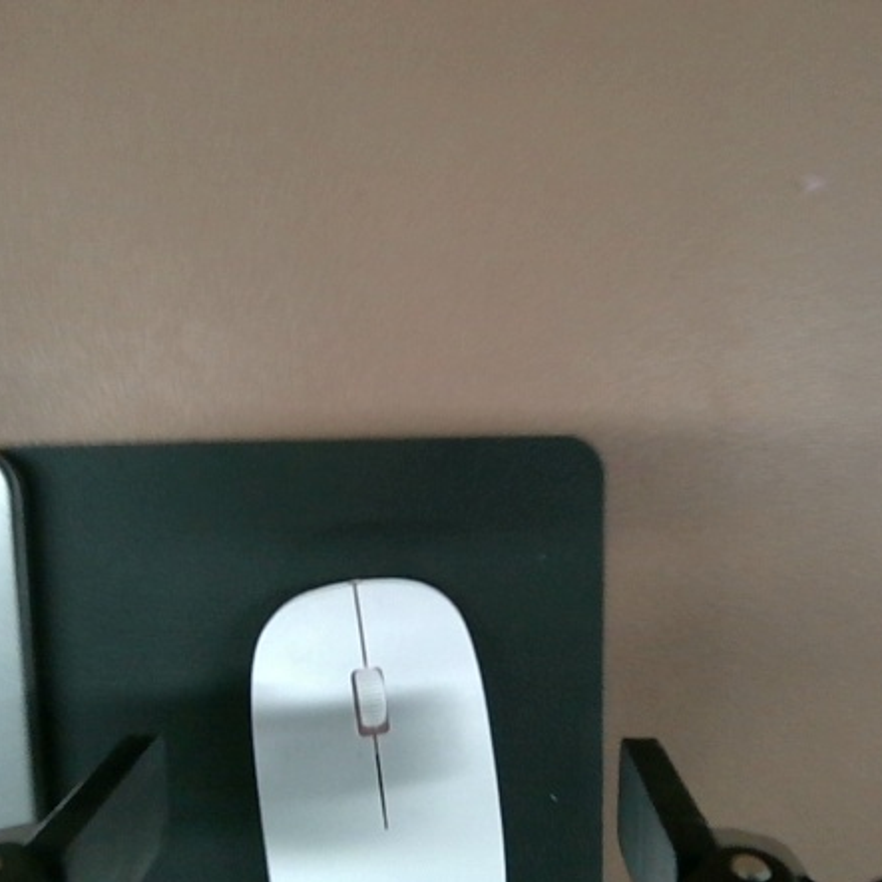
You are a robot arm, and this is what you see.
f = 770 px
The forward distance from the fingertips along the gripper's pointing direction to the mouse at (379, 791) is 3.3 cm.
